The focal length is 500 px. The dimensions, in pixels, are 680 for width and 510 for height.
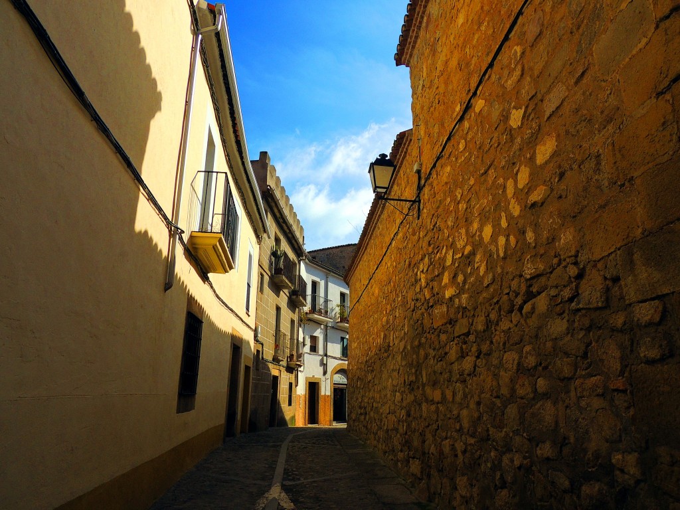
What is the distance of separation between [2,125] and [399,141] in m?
4.68

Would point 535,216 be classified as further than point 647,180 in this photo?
Yes

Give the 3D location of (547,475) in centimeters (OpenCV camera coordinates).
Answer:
(101, 107, 243)

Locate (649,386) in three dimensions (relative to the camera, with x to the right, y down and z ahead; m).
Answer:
(1.09, 0.46, 1.76)

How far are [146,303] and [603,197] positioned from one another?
3530mm

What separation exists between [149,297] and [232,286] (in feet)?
16.9

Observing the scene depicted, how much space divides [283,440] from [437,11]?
27.9 feet

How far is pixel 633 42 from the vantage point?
6.39 ft

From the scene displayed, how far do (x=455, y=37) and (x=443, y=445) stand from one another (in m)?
3.42

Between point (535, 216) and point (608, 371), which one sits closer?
point (608, 371)

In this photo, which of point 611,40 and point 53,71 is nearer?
point 611,40

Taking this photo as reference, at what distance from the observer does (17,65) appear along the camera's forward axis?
86.3 inches

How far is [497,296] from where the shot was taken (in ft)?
10.4

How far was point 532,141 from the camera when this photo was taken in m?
2.77

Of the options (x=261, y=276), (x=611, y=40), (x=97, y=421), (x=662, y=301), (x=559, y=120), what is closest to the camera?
(x=662, y=301)

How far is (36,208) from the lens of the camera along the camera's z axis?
7.85ft

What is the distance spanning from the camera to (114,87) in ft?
11.0

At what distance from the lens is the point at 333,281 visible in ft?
83.5

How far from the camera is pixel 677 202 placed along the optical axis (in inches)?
66.4

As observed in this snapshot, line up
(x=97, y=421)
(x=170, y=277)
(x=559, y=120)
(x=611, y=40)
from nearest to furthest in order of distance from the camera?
(x=611, y=40) < (x=559, y=120) < (x=97, y=421) < (x=170, y=277)

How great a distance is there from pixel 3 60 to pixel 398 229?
4949mm

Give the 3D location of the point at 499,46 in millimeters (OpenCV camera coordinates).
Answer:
(1038, -1358, 3254)

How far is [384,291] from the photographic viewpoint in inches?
302
